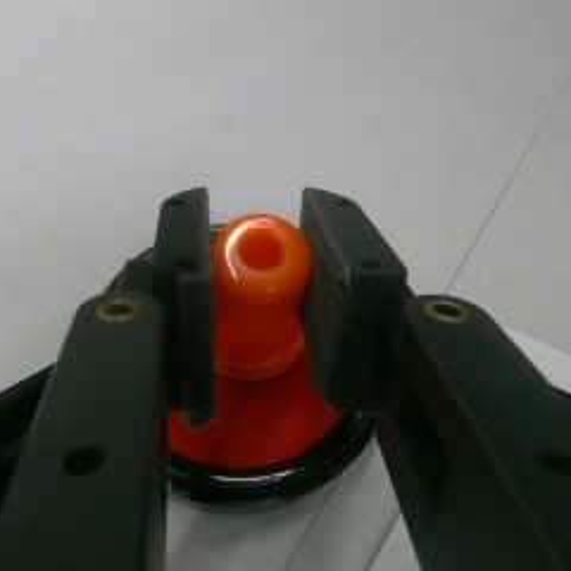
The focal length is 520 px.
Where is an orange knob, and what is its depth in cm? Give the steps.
Location: (258, 243)
Edges: (260, 215), (264, 376)
Span in the image = sqrt((264 - 260)^2 + (376 - 215)^2) = 161 px
Real span: about 3.2 cm
Distance from the camera = focal length * real span / span in the image = 520 * 3.2 / 161 = 10.3 cm
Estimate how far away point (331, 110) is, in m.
0.175
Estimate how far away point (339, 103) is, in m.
0.177
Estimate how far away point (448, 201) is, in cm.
15.3
